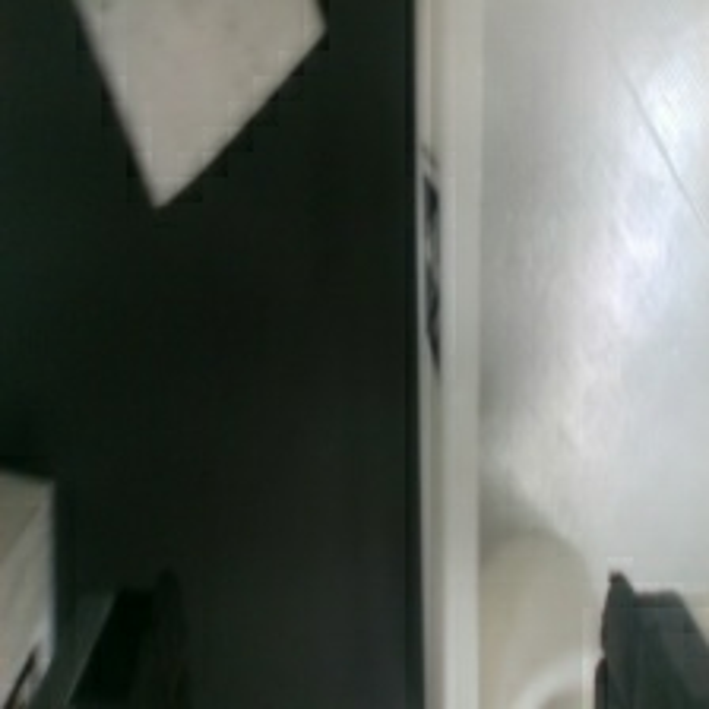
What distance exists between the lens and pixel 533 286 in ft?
0.397

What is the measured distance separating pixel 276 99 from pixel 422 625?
86 millimetres

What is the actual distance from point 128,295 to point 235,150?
3.3cm

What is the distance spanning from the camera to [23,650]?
0.372ft

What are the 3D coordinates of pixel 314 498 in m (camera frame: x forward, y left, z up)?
(0.130, 0.012, -0.022)

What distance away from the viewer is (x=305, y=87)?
112 millimetres

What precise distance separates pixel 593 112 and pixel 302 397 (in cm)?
7.8

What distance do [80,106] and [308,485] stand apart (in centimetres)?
7.2

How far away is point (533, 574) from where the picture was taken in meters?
0.126

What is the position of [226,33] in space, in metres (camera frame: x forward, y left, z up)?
(0.107, 0.028, 0.038)

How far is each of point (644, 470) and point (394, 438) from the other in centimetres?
6.6

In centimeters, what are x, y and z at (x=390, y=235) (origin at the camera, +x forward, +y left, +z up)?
(11.8, -0.7, 1.5)

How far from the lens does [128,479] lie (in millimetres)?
127

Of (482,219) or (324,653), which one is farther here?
(324,653)

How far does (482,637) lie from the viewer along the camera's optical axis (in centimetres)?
11.6

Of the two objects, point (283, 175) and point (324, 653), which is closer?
point (283, 175)

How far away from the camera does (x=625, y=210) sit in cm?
11.9

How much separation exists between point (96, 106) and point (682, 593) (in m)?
0.165

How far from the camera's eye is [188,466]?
127mm

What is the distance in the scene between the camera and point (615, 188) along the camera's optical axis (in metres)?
0.118
